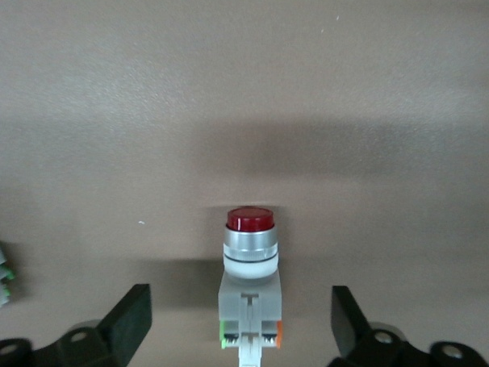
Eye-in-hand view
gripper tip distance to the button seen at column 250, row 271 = 25 mm.
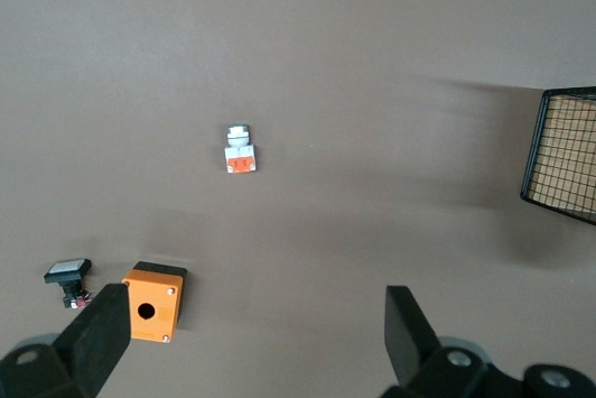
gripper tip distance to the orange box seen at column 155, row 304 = 441 mm.
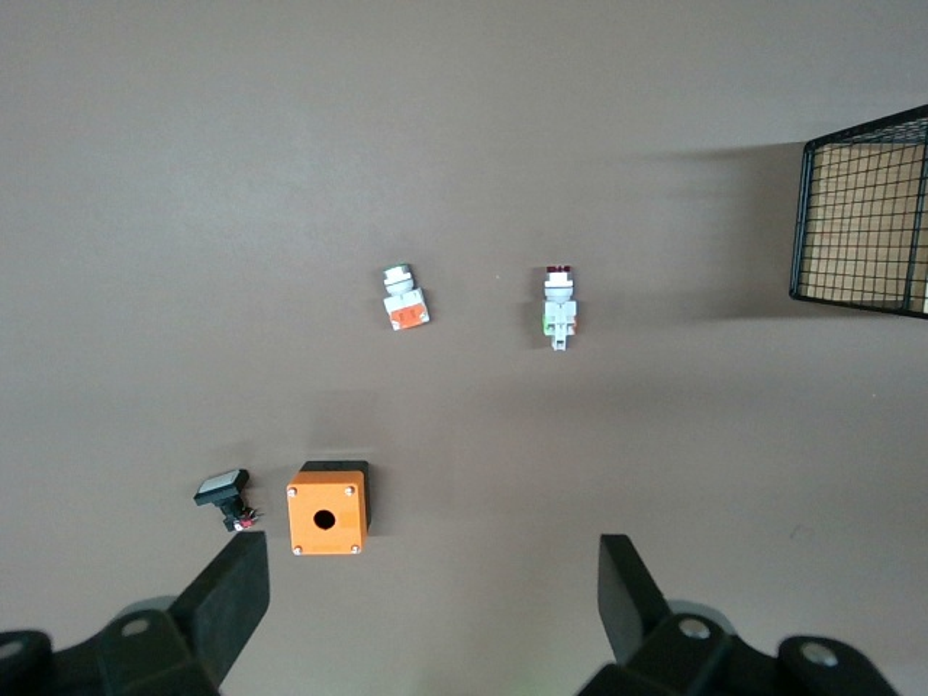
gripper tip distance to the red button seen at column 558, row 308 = 420 mm.
